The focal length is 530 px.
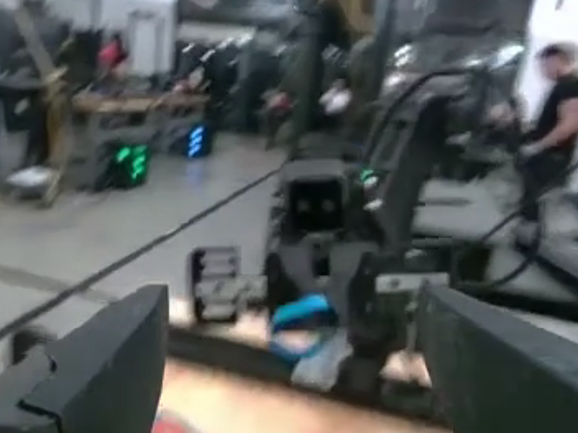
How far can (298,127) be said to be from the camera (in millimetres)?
1105

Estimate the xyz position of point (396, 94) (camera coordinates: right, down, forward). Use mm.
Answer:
(115, -132, 583)

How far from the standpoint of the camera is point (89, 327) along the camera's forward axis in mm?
81

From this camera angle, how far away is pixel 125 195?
461.8cm

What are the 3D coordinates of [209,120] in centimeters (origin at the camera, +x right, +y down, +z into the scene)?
(-86.9, -103.8, 568.8)

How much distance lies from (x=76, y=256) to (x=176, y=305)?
2.598 metres

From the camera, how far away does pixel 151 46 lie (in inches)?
208.67

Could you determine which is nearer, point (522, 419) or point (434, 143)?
point (522, 419)

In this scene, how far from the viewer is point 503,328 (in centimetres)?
8.5

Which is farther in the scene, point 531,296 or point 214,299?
point 531,296

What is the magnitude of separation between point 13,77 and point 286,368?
13.573 ft

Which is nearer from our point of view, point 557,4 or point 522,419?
point 522,419

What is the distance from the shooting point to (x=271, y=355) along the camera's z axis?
0.726 m

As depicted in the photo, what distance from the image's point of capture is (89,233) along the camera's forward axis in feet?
11.802

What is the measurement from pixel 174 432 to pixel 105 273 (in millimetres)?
2656

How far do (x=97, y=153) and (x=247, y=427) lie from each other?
14.768 feet

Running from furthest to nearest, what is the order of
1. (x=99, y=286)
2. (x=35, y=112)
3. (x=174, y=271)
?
(x=35, y=112), (x=174, y=271), (x=99, y=286)

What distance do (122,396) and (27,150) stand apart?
4830mm

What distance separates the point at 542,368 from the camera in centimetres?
7.1

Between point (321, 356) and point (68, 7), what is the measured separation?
204.52 inches

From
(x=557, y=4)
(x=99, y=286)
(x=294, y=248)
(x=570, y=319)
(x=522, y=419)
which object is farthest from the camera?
(x=557, y=4)

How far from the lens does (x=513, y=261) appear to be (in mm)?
1141

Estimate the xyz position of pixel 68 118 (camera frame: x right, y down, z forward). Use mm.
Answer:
(-1902, -840, 4416)
